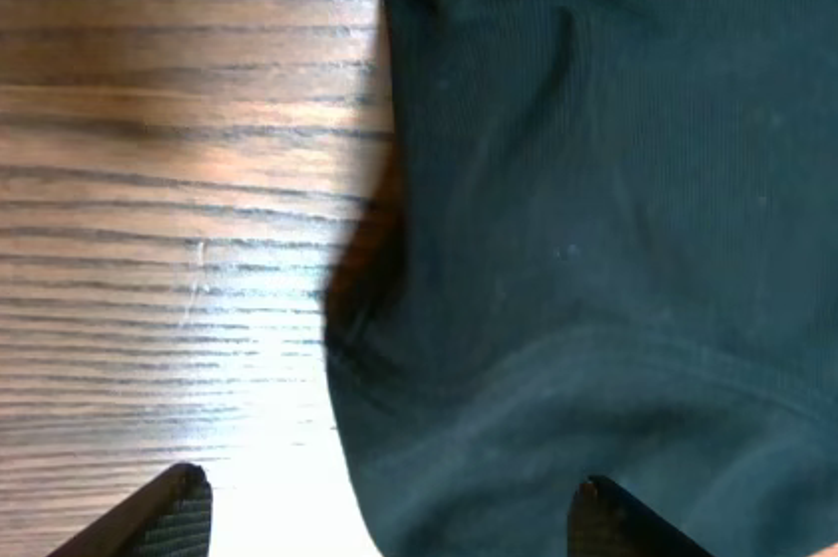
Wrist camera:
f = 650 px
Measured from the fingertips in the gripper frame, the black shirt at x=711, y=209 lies 7 cm right, 2 cm up and 6 cm forward.
